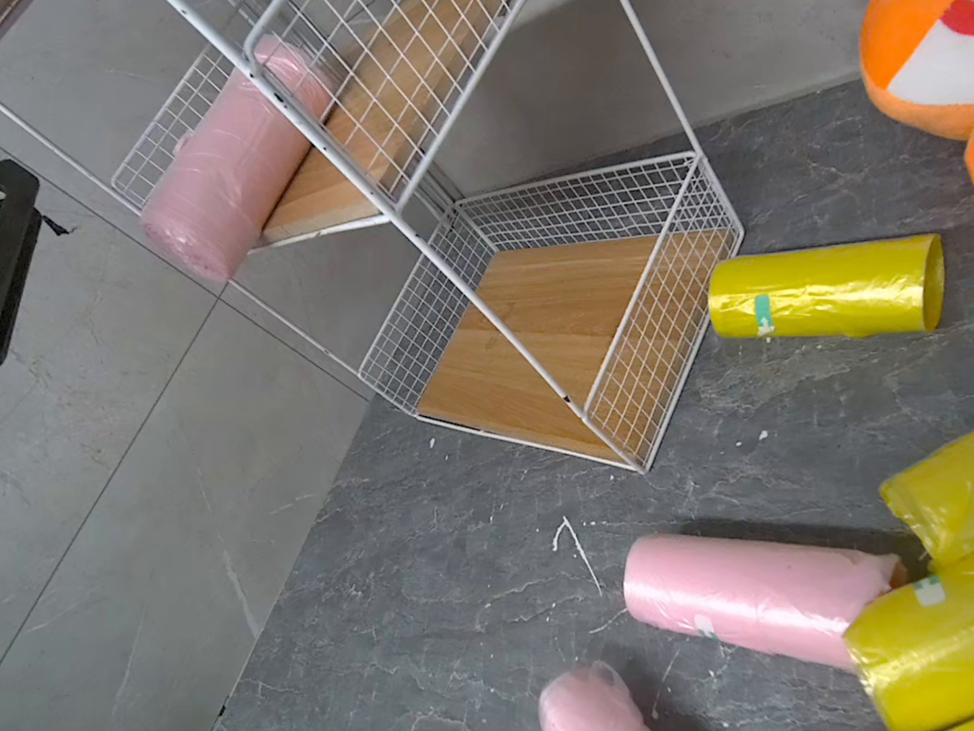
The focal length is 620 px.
Query: Whats the length of the stray pink roll at pixel 773,597
Measure in inches.
Result: about 4.8 inches
Query: From this vantage point, how far off is the stray pink roll at pixel 773,597 (inches)?
Result: about 11.9 inches
